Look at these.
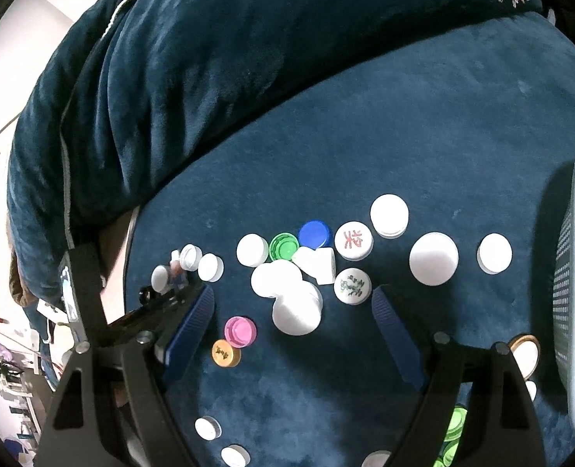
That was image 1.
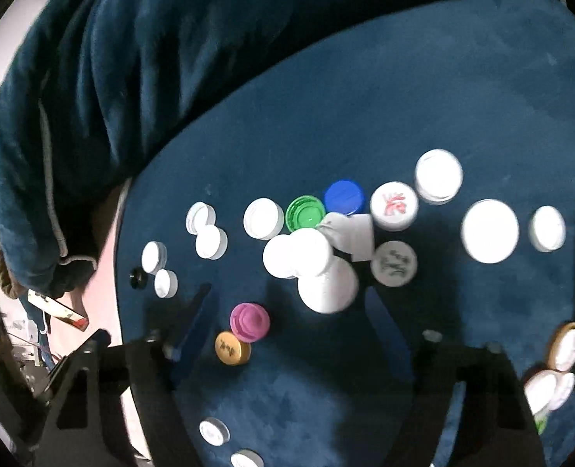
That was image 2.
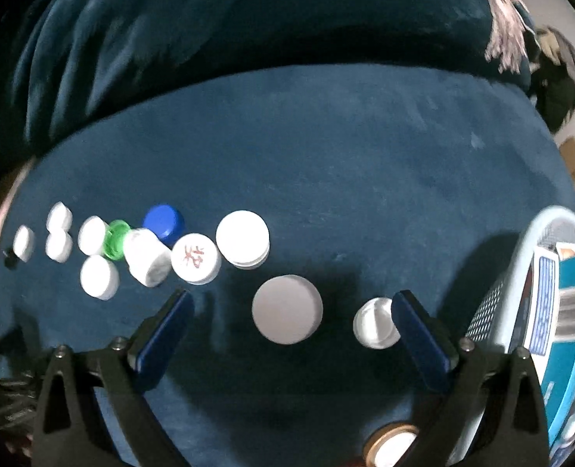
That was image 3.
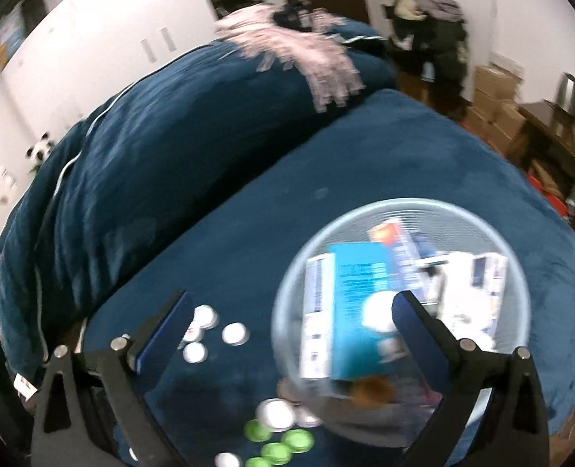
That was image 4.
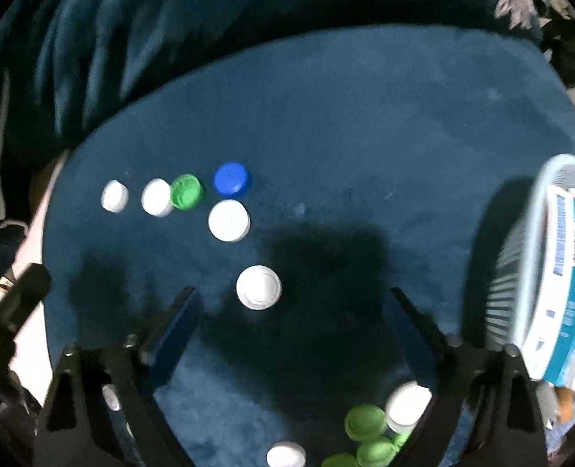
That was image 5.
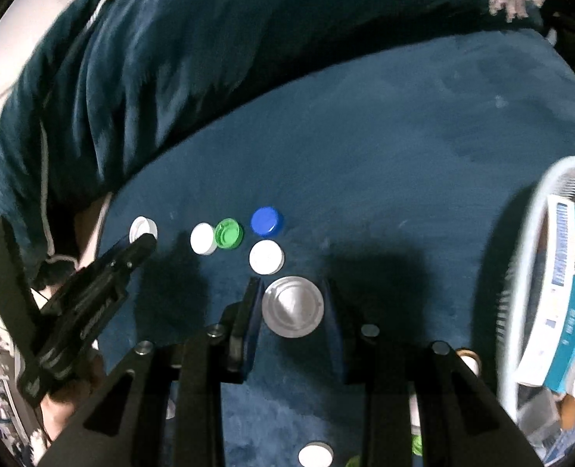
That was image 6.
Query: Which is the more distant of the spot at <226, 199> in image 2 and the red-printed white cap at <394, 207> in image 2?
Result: spot at <226, 199> in image 2
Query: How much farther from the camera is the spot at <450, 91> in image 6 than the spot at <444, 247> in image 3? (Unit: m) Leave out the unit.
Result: 0.024
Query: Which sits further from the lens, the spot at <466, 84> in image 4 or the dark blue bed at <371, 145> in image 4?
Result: spot at <466, 84> in image 4
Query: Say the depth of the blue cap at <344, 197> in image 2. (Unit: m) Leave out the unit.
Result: 0.151
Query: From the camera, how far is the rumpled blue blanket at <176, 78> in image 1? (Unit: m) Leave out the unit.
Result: 0.199
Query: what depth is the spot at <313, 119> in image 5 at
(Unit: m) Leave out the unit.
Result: 0.188
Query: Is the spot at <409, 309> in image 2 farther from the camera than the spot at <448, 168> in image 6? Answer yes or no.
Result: No
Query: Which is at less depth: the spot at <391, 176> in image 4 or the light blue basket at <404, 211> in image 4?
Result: light blue basket at <404, 211> in image 4
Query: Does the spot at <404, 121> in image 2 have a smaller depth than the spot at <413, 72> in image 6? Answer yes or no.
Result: Yes
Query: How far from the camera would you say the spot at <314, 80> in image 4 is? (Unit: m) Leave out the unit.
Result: 0.443
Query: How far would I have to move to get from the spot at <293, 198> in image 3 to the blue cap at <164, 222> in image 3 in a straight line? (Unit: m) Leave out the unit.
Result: 0.097
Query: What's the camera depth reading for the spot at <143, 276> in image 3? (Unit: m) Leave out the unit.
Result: 0.141
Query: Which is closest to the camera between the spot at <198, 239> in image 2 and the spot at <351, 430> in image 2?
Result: spot at <351, 430> in image 2
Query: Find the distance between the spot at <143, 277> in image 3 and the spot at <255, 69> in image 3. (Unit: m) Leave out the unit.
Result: 0.246
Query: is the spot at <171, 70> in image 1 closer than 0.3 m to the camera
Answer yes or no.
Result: Yes
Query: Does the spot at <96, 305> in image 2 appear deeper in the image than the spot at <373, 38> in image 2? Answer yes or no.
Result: Yes
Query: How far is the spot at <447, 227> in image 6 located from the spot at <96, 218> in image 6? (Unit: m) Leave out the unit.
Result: 0.510
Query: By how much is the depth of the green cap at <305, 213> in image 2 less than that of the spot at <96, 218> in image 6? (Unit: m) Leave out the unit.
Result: 0.172
